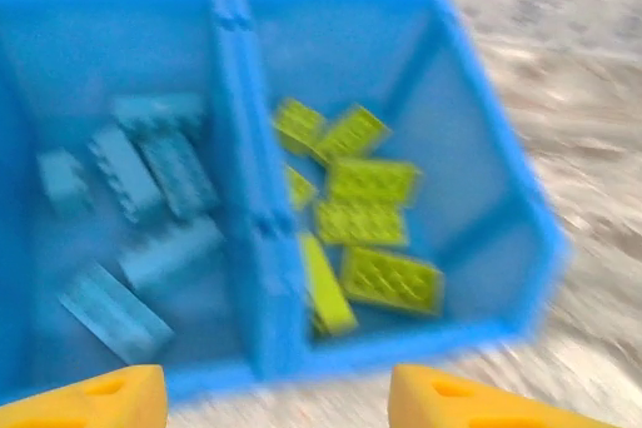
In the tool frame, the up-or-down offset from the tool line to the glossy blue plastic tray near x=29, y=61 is 20 millimeters up.
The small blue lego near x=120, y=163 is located 265 millimeters from the end effector's fingertips.
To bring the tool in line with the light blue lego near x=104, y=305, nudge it left.
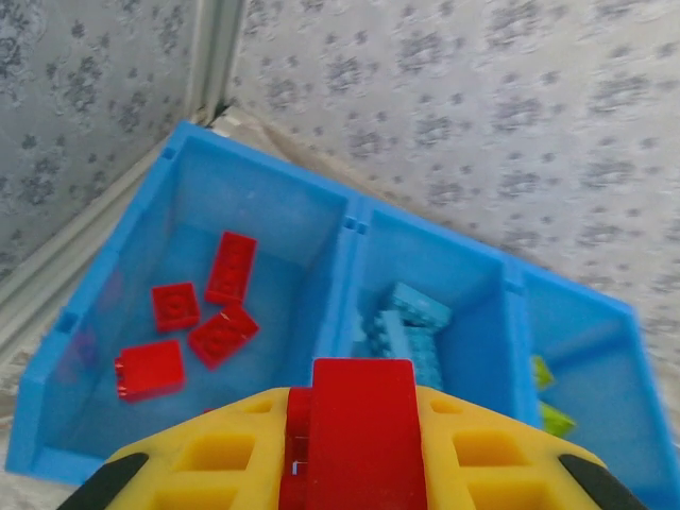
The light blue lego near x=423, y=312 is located 326 millimeters from the end effector's fingertips.
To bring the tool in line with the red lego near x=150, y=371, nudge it left.
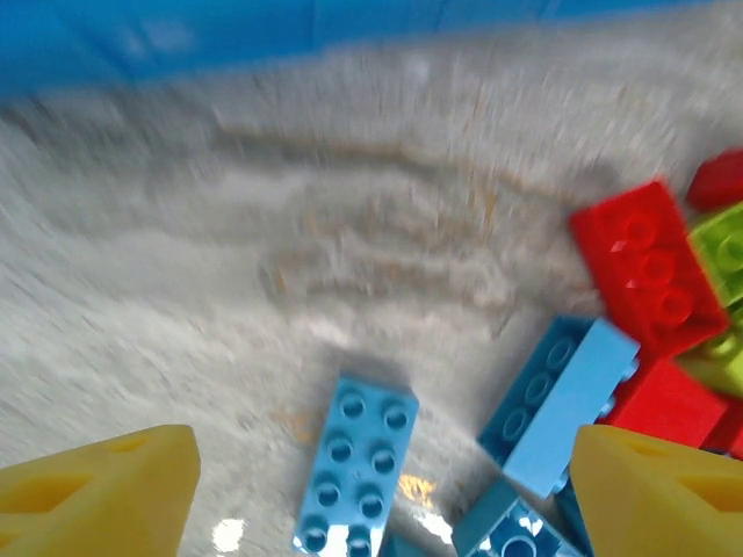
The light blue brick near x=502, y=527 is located 103 millimeters from the end effector's fingertips.
